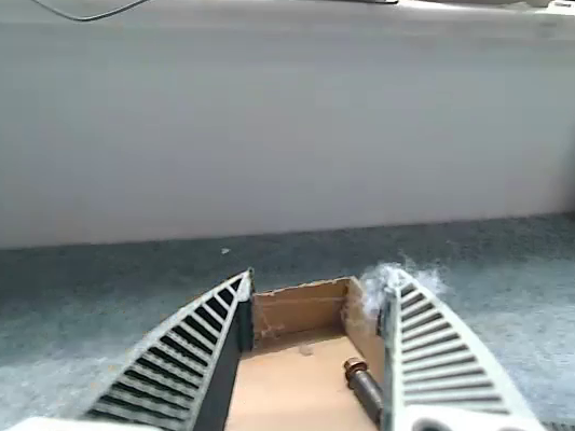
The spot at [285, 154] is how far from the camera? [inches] That's 21.1 in.
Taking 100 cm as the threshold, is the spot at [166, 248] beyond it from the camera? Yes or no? No
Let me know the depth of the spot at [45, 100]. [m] The camera is 0.453 m from the spot at [45, 100].
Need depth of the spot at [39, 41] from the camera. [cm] Around 42.8 cm.
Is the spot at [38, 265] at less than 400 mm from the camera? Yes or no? No
